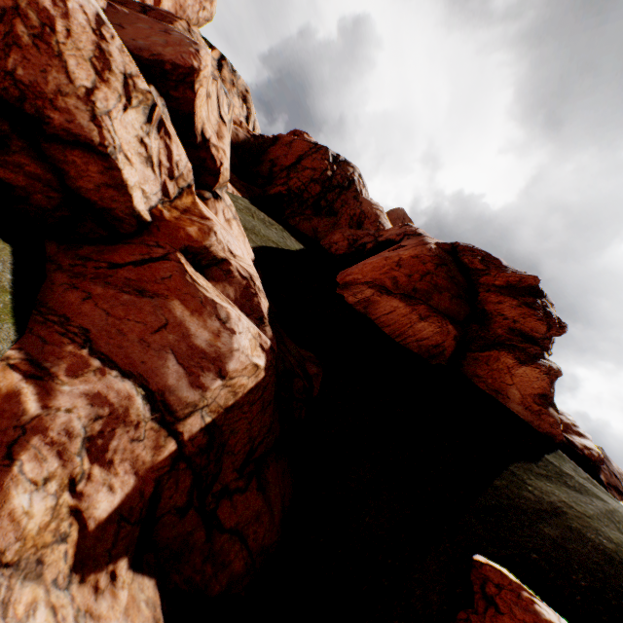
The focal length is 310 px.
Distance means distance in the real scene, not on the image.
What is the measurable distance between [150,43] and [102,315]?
8894mm

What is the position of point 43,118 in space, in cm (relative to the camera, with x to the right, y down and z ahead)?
(-596, -429, 692)

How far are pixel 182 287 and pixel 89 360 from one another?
2.74 meters

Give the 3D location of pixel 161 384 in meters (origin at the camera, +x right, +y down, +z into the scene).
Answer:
(-3.18, 1.55, 6.59)

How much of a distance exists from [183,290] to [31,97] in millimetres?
5087

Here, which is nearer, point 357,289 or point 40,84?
point 40,84

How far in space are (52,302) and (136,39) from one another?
8741 millimetres

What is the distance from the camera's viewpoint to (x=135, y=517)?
5.53 meters

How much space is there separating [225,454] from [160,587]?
2.51 m

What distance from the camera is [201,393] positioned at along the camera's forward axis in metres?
6.96

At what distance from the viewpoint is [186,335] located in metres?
7.48

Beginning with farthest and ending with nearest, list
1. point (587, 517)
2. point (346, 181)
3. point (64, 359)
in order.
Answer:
point (346, 181)
point (587, 517)
point (64, 359)

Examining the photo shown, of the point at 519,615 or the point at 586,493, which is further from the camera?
the point at 586,493

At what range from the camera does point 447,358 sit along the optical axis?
16.9 meters

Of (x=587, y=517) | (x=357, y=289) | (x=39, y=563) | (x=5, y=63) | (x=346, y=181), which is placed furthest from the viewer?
(x=346, y=181)

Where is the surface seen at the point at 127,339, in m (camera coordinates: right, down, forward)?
(-4.09, 0.62, 6.91)

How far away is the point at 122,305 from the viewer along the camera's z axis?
7.31m

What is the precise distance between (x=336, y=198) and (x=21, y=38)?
2941 cm

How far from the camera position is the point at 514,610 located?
7184 mm

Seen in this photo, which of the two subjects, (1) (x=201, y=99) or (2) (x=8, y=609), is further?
(1) (x=201, y=99)

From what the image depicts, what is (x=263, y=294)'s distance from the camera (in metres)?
10.9

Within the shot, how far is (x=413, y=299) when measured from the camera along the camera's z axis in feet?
58.3

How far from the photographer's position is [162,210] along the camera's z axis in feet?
31.7
